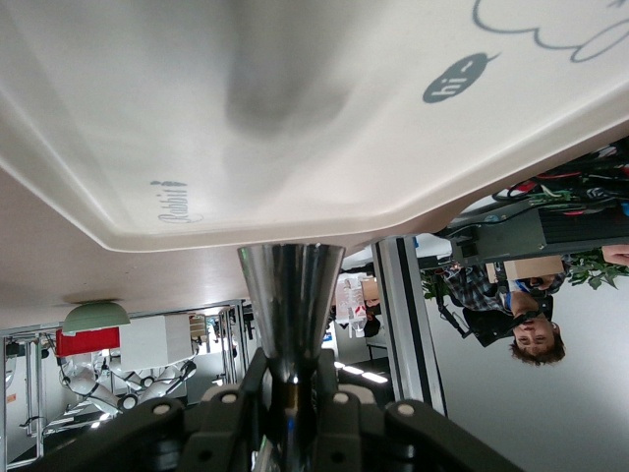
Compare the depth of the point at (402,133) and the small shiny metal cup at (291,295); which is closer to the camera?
the small shiny metal cup at (291,295)
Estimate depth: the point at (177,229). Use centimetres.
27.2 cm
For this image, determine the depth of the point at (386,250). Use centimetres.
44.0 cm
